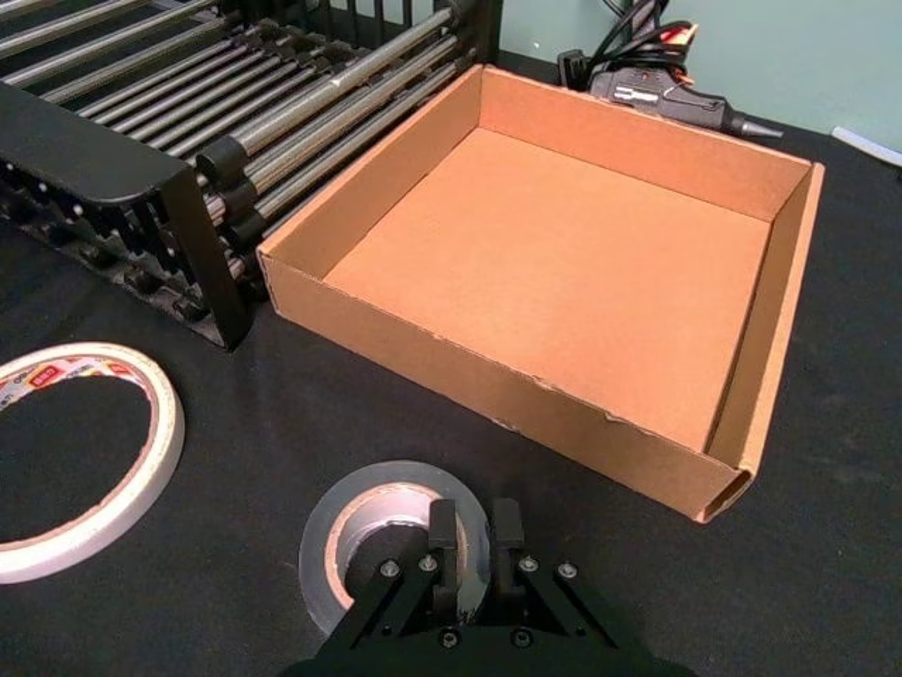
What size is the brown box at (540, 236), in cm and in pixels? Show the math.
Real span ≈ 20.3 cm
Opposite edges: (368, 152), (784, 356)
Span in pixels = sqrt((784 - 368)^2 + (356 - 152)^2) = 463 px
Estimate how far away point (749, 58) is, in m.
0.366
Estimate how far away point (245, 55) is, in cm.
40.3
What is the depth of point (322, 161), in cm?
25.5
